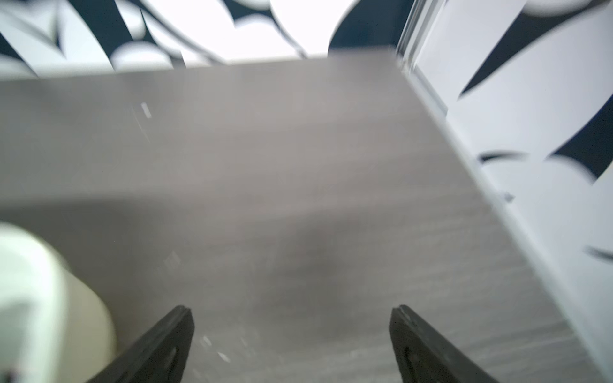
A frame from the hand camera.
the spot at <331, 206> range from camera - 218 millimeters.
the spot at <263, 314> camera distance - 169 millimeters.
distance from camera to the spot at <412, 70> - 363 millimeters.
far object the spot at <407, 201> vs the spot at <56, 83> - The spot at <56, 83>.
